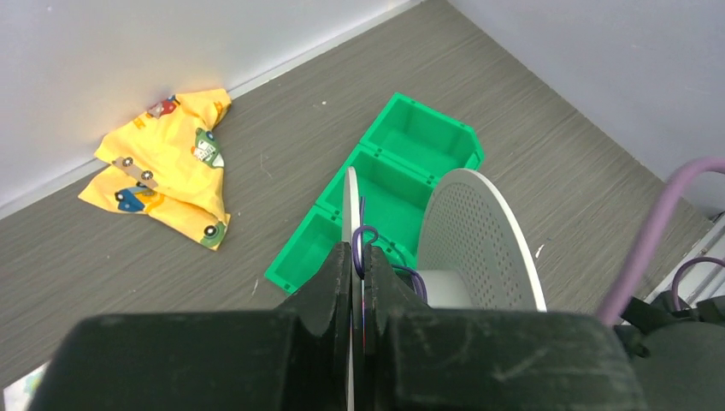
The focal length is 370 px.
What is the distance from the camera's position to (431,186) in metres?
0.54

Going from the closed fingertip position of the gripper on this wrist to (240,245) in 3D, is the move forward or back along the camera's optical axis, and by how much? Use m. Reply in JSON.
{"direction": "forward", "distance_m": 0.426}

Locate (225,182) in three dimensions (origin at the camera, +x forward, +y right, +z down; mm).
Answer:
(619, -230, -42)

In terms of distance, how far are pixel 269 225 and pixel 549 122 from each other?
550 millimetres

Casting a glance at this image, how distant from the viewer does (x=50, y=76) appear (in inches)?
19.69

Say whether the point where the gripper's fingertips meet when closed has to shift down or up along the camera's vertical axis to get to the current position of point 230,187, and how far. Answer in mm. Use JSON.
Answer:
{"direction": "up", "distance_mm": 52}

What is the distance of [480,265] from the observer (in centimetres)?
17.4

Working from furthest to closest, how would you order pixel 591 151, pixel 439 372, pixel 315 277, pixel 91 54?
pixel 591 151, pixel 91 54, pixel 315 277, pixel 439 372

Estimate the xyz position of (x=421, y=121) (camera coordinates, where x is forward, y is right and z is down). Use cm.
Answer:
(62.1, 10.0, -14.5)

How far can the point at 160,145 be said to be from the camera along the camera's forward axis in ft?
2.03

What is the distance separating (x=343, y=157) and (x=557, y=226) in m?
0.38

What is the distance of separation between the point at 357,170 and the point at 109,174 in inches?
16.24

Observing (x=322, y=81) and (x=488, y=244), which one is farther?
(x=322, y=81)

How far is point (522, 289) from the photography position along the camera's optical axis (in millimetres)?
135

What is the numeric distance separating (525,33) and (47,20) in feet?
2.59

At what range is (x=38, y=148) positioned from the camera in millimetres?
565

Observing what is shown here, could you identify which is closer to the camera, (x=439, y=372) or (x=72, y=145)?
(x=439, y=372)

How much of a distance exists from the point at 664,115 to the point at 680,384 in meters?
0.64

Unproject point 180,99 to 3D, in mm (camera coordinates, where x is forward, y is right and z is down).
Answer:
(633, -313, -186)

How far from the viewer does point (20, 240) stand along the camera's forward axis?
22.16 inches

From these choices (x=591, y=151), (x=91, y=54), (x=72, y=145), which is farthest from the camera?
(x=591, y=151)

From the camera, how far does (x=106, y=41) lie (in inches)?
20.14

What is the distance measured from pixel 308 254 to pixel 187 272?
0.18 metres

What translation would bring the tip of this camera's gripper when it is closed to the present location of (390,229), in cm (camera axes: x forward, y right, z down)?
(44.4, 4.7, 1.6)

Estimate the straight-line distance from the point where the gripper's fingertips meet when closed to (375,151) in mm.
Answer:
426

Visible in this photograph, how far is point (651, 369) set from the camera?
16.8 cm
